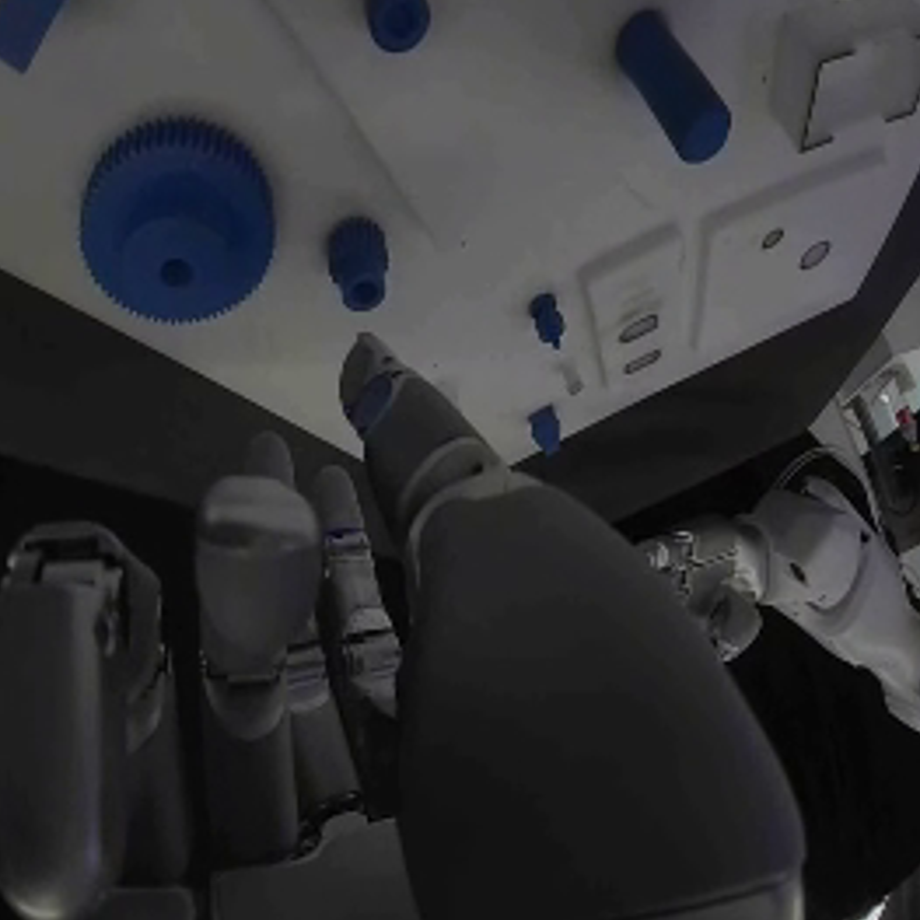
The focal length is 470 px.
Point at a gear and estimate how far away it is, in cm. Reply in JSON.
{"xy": [173, 222], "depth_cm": 10.4}
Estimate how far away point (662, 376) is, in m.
0.312
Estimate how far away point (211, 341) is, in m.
0.173
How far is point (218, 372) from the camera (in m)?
0.191
